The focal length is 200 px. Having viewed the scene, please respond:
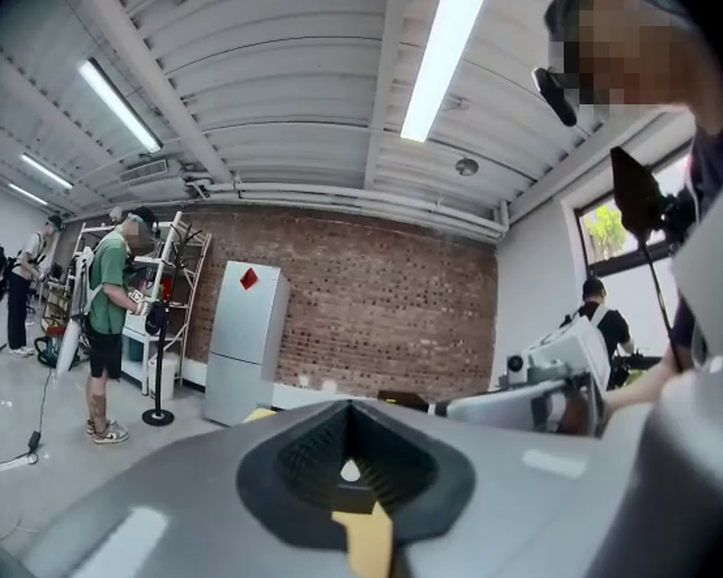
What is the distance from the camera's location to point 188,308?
1937mm

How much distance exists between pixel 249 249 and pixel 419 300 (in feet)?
7.223

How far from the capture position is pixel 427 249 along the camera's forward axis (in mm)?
2497

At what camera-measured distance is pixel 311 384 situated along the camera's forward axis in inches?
78.25

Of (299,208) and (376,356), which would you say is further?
(299,208)

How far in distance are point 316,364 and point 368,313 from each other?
0.826 metres

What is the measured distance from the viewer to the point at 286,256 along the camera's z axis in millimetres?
2286

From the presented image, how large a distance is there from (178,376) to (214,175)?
2.660m

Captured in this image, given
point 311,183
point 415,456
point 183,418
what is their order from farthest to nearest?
point 311,183 → point 183,418 → point 415,456

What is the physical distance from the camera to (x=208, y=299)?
206.5 centimetres

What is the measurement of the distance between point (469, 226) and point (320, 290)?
1993 mm

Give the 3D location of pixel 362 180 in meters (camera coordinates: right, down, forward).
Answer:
(0.023, -1.386, 2.369)

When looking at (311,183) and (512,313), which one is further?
(311,183)

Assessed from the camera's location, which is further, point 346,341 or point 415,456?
point 346,341

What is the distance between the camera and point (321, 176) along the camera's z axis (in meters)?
2.352

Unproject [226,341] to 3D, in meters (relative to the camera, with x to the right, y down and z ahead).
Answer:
(-1.162, 0.441, 1.436)

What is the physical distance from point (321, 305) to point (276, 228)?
1177 mm

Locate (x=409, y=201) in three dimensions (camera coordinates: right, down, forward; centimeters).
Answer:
(53.4, -97.4, 209.9)

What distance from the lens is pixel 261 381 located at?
1.470 meters

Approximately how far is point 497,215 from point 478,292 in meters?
1.095

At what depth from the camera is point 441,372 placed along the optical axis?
216.1cm

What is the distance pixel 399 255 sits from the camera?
243.7cm

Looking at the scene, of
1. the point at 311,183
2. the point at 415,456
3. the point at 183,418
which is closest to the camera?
the point at 415,456
